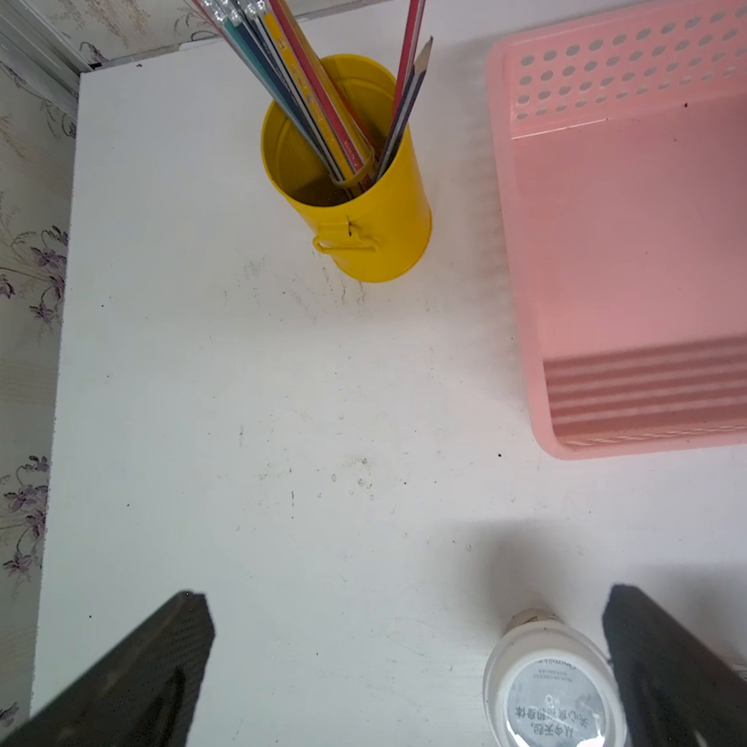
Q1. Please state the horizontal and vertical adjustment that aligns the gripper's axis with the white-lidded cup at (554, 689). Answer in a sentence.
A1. To point right at the white-lidded cup at (554, 689), I need to shift 2.9 inches right and 5.7 inches down.

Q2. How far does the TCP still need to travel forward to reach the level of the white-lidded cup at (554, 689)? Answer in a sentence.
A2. The forward offset of the white-lidded cup at (554, 689) from the gripper's fingertips along the gripper's axis is 2.3 inches.

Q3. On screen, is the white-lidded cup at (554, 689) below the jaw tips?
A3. Yes.

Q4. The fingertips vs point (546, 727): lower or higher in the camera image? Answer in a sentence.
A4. The fingertips are higher in the camera image.

